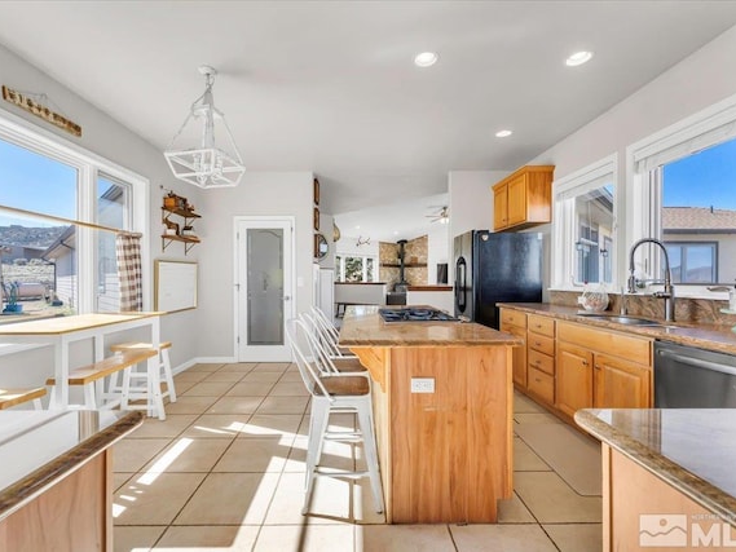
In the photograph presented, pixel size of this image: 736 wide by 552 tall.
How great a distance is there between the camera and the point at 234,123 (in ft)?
10.6

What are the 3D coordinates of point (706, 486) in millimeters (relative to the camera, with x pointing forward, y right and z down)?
(476, 434, 271)

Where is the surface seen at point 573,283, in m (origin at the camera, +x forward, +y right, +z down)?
(3.72, 2.07, 0.08)

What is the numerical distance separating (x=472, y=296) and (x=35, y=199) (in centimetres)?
385

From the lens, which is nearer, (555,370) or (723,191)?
(723,191)

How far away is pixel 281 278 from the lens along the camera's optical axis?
15.7ft

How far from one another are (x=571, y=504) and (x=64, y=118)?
158 inches

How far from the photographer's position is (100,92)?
268 cm

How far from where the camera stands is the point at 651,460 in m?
0.55

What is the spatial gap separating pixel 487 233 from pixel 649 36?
79.8 inches

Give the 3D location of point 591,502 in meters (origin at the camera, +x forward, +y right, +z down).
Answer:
(1.87, 1.14, 1.15)

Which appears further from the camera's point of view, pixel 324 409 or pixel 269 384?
pixel 269 384

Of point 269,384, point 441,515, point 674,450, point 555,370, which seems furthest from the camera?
point 269,384

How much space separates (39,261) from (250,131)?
1.98m

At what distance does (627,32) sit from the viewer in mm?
2110

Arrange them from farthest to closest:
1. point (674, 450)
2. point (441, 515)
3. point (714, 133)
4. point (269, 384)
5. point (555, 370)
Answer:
point (269, 384) > point (555, 370) > point (714, 133) > point (441, 515) > point (674, 450)

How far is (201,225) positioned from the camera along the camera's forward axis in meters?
4.73

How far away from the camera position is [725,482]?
0.48m

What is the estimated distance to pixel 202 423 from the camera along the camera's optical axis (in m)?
2.81

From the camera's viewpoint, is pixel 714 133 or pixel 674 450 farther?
pixel 714 133

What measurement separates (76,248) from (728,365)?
4187 mm

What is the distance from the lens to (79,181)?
2.92m

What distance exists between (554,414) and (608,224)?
5.66 ft
